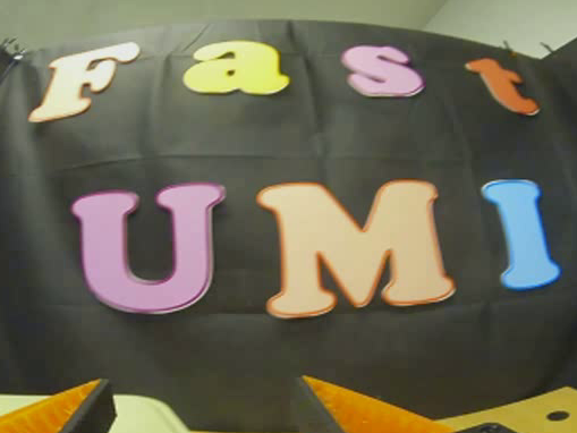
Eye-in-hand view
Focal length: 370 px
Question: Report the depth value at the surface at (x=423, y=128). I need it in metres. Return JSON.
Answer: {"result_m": 0.713}

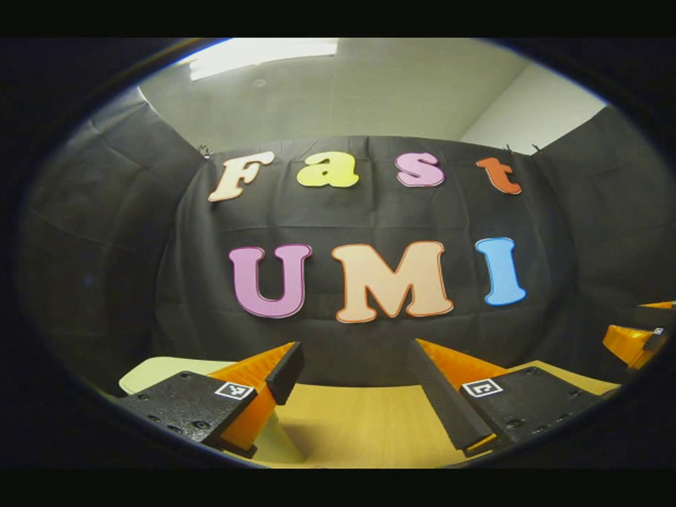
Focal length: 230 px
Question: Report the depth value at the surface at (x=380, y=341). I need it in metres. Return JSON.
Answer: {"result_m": 0.610}

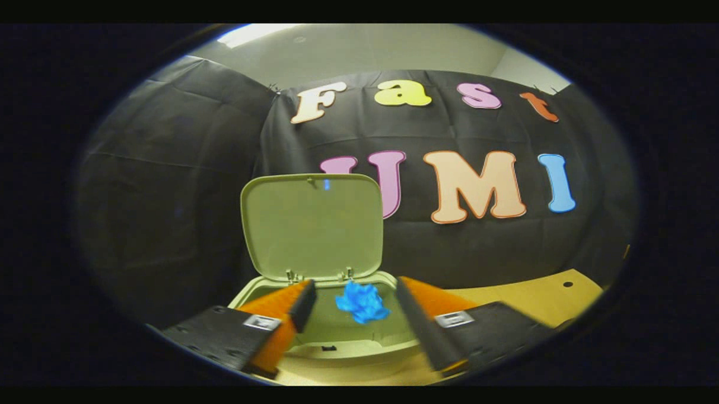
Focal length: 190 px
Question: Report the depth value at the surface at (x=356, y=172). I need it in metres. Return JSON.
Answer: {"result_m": 0.645}

